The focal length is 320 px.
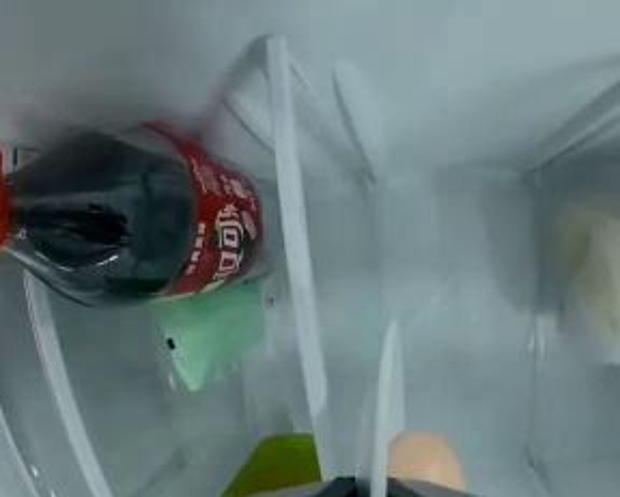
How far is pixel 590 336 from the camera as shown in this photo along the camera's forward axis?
0.21m

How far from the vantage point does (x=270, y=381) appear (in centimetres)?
40.0

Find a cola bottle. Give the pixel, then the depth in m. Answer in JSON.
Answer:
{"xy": [110, 218], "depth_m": 0.157}

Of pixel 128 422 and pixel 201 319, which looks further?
pixel 128 422

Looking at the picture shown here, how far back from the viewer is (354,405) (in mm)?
387

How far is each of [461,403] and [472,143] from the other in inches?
12.32

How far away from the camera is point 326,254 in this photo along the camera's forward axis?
40.0cm

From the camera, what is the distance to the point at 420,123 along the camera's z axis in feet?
0.77

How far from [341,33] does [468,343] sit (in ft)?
1.16

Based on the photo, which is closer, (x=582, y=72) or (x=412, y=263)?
(x=582, y=72)

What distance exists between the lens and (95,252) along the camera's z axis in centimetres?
15.5

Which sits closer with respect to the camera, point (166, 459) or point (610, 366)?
point (610, 366)

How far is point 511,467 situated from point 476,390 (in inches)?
5.02

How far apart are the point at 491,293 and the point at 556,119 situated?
0.22 m

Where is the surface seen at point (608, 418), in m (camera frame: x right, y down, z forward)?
(0.403, 0.216, 0.284)

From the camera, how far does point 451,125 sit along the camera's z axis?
23.5 cm

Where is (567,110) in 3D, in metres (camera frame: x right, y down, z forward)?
(0.176, -0.110, 0.189)

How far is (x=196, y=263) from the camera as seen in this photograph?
0.628 feet
